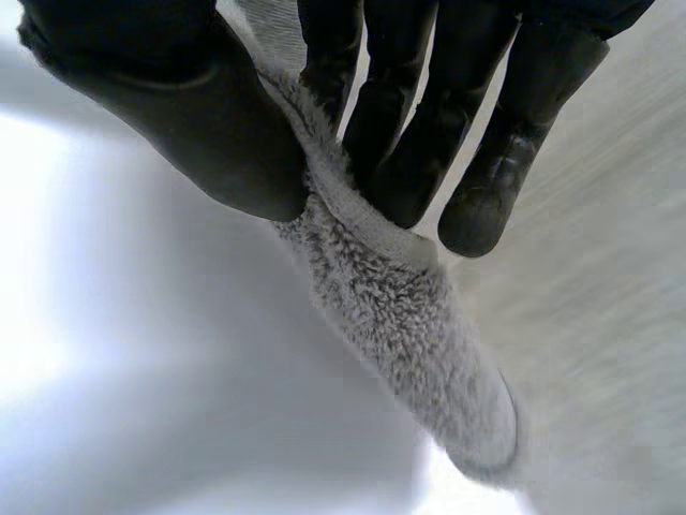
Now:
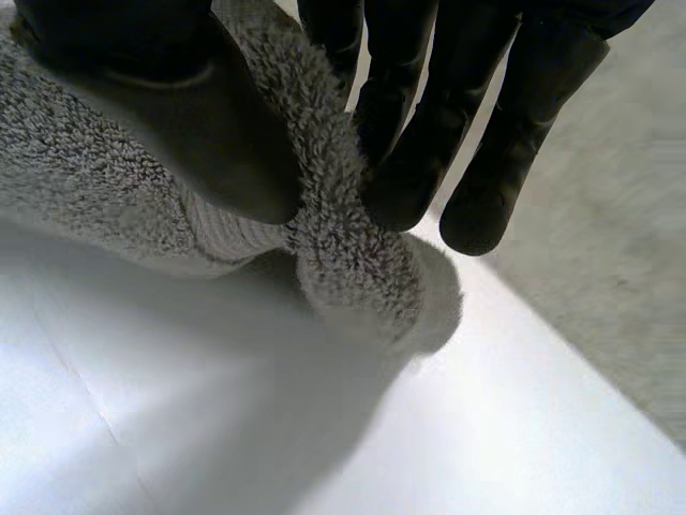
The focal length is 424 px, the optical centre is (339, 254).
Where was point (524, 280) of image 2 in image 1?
[539, 494]
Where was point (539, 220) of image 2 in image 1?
[570, 439]
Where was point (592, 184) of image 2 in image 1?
[636, 425]
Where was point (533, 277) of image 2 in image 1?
[549, 494]
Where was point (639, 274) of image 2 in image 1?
out of view
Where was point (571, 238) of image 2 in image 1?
[601, 472]
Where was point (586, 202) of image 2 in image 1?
[626, 441]
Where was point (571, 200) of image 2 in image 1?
[610, 432]
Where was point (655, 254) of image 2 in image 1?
out of view
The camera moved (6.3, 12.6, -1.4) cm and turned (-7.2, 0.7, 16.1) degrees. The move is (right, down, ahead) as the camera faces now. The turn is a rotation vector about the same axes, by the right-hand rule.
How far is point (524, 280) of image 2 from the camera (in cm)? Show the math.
In image 1: (539, 494)
Lens distortion: small
With the camera's turn undone = (539, 494) rotated by (7.2, -0.7, -16.1) degrees = (571, 369)
Shift in y = 369 - 280 = 89 px
Pixels from centre = 369 - 254 = 115 px
Depth = (focal length × move down - pixels from centre × move ahead) / shift = (424 × 12.6 - 115 × (-1.4)) / 89 = (5342.4 - (-161)) / 89 = 5503.4 / 89 = 61.8 cm
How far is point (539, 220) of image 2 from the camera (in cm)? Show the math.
In image 1: (570, 439)
Lens distortion: small
With the camera's turn undone = (570, 439) rotated by (7.2, -0.7, -16.1) degrees = (589, 312)
Shift in y = 312 - 220 = 92 px
Pixels from centre = 312 - 254 = 58 px
Depth = (focal length × move down - pixels from centre × move ahead) / shift = (424 × 12.6 - 58 × (-1.4)) / 92 = (5342.4 - (-81.2)) / 92 = 5423.6 / 92 = 59.0 cm
